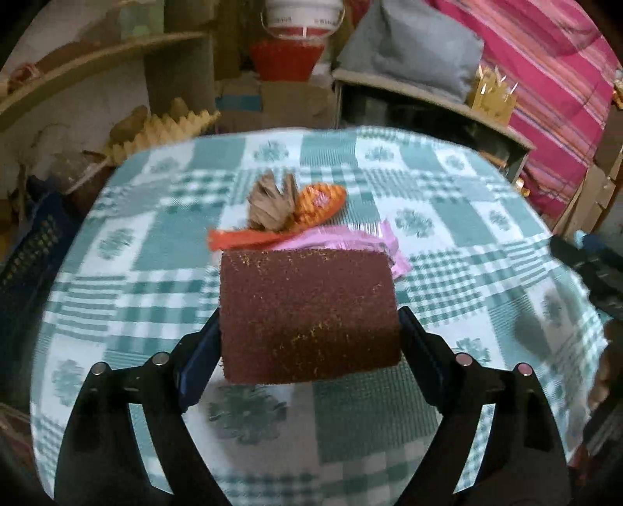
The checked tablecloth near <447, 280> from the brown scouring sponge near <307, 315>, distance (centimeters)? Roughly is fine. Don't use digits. Fifteen centimetres.
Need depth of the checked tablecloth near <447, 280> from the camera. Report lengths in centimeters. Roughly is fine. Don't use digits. Nineteen centimetres.
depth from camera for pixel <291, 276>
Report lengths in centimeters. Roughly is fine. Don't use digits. Eleven centimetres.
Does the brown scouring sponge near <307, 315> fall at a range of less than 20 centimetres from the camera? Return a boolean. True
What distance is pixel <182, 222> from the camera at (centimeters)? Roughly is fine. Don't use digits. Twenty-two centimetres.
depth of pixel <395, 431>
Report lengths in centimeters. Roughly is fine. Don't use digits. Eleven centimetres.
